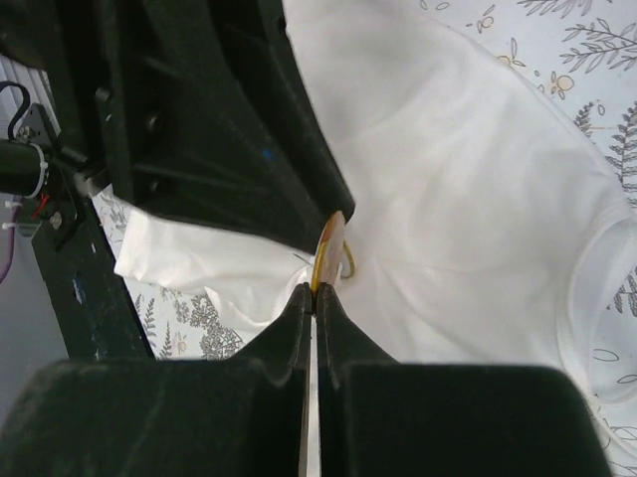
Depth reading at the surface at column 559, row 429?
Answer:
0.030 m.
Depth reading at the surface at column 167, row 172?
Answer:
0.139 m.
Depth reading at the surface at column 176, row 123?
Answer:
0.132 m.
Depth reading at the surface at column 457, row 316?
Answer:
0.212 m.
